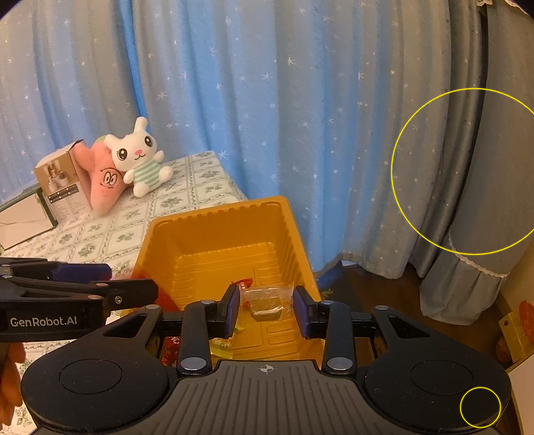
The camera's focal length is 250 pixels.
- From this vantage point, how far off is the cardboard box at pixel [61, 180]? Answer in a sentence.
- Its depth is about 48.5 centimeters.
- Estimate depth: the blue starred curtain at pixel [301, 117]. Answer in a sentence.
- The camera is 73.2 centimeters from the blue starred curtain at pixel [301, 117].
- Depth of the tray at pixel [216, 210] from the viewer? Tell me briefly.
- Close to 36.6 centimeters.
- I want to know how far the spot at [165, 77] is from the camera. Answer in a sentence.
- I'd estimate 59.0 centimeters.
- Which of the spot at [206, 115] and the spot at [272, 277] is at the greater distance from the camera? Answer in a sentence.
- I'd go with the spot at [206, 115].
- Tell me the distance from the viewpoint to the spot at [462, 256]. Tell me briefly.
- About 77.8 centimeters from the camera.
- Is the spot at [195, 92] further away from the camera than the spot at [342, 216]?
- no
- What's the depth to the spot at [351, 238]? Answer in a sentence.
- The spot at [351, 238] sits about 115.8 centimeters away.
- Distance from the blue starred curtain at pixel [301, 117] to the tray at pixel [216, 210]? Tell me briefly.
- Looks like 52.7 centimeters.
